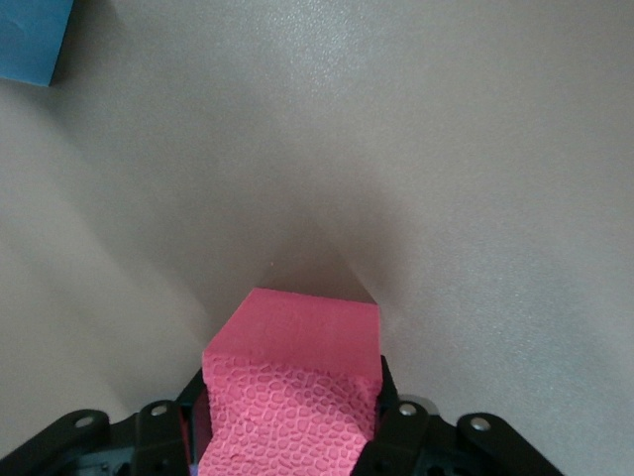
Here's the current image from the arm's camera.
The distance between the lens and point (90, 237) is 190 mm.
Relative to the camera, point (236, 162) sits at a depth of 171 mm.
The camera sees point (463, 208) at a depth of 163 mm.
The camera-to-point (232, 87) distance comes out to 164 mm.
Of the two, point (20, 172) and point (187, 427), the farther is point (20, 172).
